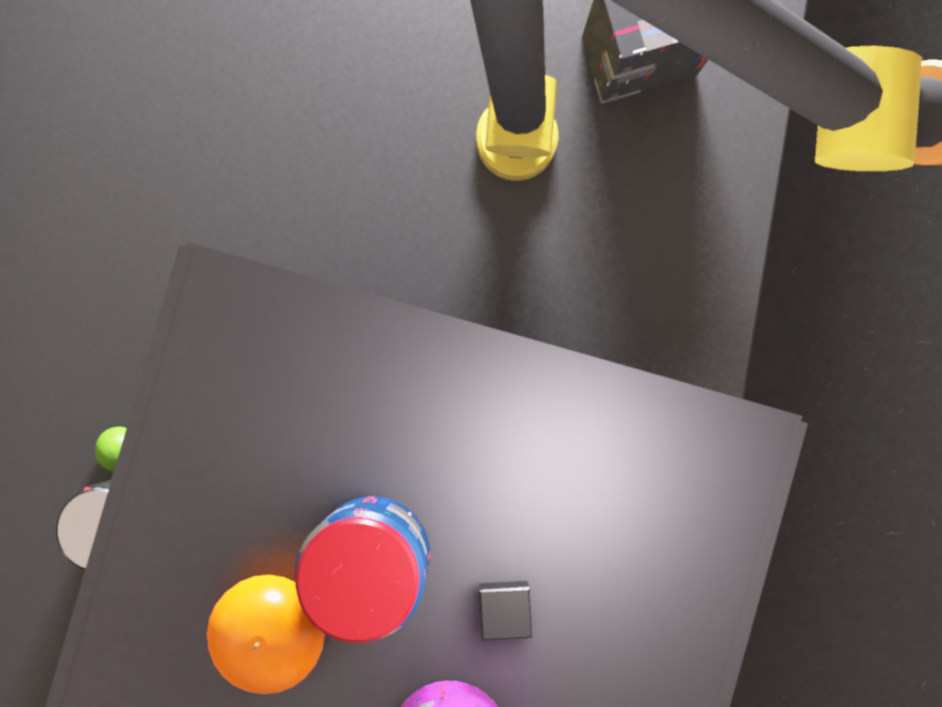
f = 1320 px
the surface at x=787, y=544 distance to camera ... 1910 mm.
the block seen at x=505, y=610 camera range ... 799 mm.
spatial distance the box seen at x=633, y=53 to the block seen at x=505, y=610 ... 527 mm.
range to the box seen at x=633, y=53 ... 1112 mm.
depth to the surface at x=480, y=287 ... 1282 mm.
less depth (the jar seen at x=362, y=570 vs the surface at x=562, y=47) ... The jar seen at x=362, y=570.
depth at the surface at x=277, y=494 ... 832 mm.
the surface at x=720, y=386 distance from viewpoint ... 1279 mm.
